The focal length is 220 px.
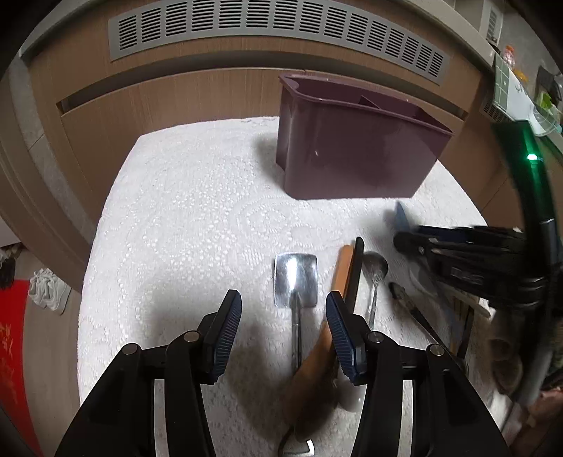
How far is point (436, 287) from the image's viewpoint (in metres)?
0.167

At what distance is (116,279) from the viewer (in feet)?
0.454

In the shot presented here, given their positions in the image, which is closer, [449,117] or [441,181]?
[441,181]

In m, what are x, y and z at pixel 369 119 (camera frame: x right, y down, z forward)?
(0.069, -0.093, 0.143)

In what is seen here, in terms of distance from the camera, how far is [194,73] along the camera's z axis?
228 mm

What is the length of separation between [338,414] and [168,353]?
0.116m

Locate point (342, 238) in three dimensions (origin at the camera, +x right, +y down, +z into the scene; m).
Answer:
(0.054, 0.001, 0.189)

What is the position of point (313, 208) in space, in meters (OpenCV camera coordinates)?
(0.030, -0.028, 0.206)

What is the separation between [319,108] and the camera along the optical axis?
0.438ft

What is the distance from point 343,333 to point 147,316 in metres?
0.134

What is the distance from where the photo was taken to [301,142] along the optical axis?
16.1 cm

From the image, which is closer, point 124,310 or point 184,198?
point 124,310

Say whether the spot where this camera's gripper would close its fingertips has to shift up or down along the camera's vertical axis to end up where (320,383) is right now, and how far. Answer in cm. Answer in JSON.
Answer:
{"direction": "down", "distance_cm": 5.4}

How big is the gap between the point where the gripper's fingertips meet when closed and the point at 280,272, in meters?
0.032

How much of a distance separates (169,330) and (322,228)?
0.152 metres

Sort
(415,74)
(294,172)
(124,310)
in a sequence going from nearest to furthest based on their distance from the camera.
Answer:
(124,310), (294,172), (415,74)

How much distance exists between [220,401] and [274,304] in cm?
7.9

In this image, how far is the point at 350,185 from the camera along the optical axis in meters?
0.205

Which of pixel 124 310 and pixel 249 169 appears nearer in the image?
pixel 124 310

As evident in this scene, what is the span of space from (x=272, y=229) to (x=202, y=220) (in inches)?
2.47

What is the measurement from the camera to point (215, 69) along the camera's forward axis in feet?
0.769

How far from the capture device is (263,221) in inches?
7.46

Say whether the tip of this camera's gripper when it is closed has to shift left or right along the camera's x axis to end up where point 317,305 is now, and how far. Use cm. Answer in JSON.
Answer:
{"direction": "right", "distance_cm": 2.6}

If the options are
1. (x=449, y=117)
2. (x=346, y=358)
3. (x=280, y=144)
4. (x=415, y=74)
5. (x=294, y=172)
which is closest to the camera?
(x=346, y=358)

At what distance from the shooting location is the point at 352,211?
21.1 centimetres

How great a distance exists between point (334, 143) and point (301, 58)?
0.688 feet

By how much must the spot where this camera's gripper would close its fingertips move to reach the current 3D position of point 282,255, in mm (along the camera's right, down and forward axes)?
(0, -21, 39)
